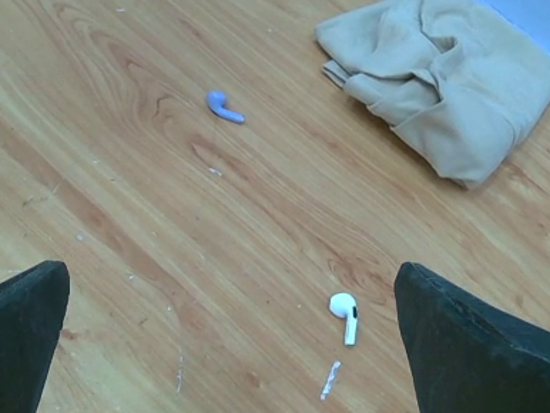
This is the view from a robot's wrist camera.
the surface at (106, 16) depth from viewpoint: 42.9 centimeters.
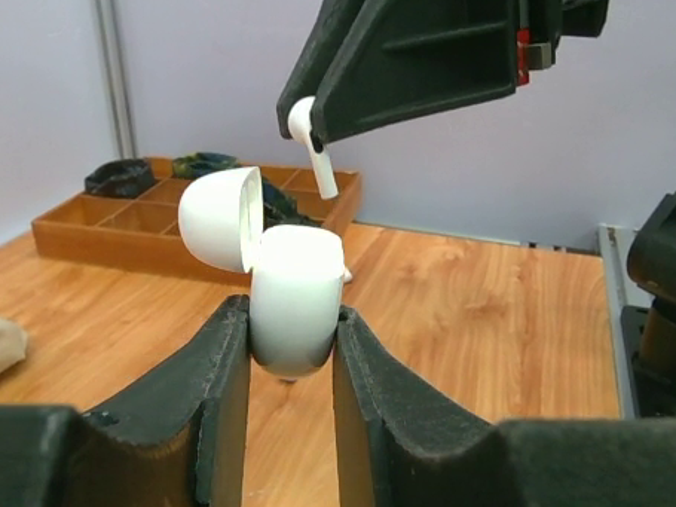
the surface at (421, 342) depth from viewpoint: 54.4 centimeters.
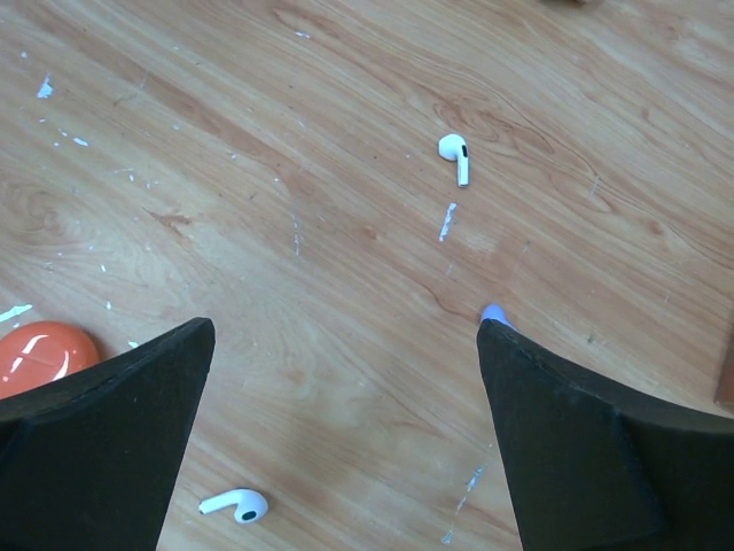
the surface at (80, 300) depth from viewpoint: 23.5 centimeters.
